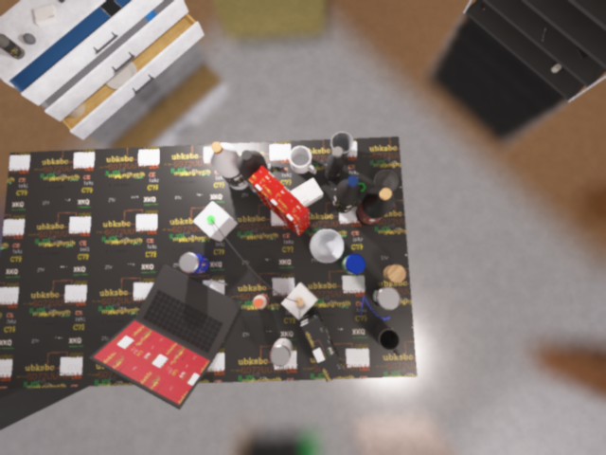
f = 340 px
Along the camera's viewing axis, the surface at (332, 143) is 4.0 ft out.
From the lens, the box seen at (308, 192) is about 3.9 ft away.
The z-distance from the camera to the surface at (323, 233) is 4.0 ft.
The vector from the bowl seen at (327, 245) to the surface at (347, 231) has a length of 0.3 ft.
Measured from the camera, the farther of the surface at (494, 114) and the bowl seen at (327, 245) is the surface at (494, 114).
Of the pair the bottle seen at (227, 164) and the surface at (98, 389), the one farther out is the surface at (98, 389).
The distance from the bottle seen at (227, 164) to the box seen at (308, 192) is 1.0 ft.
